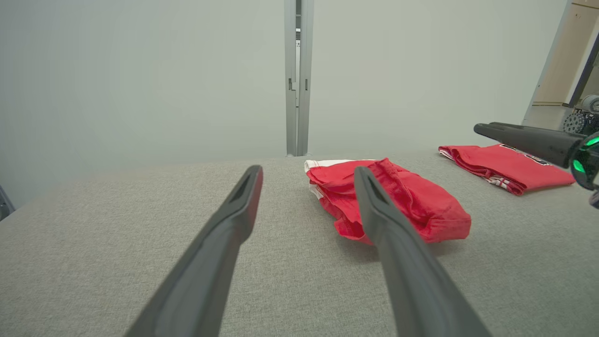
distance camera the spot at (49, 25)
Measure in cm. 55.7
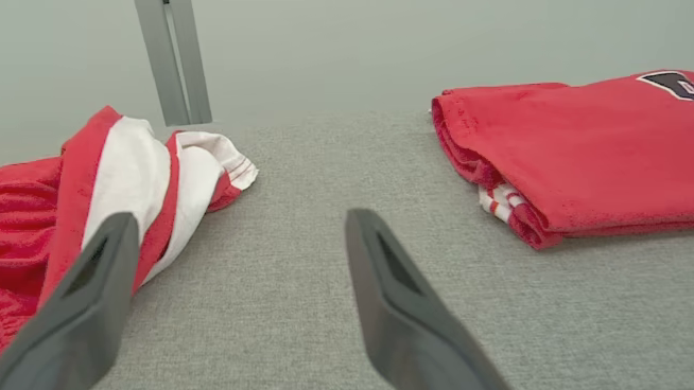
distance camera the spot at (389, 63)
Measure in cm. 76.7
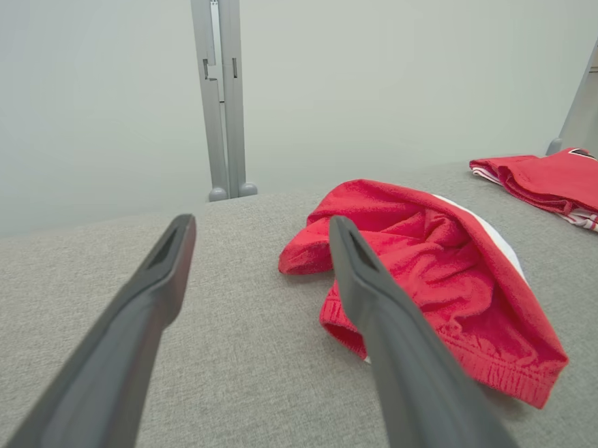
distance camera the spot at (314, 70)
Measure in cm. 65.9
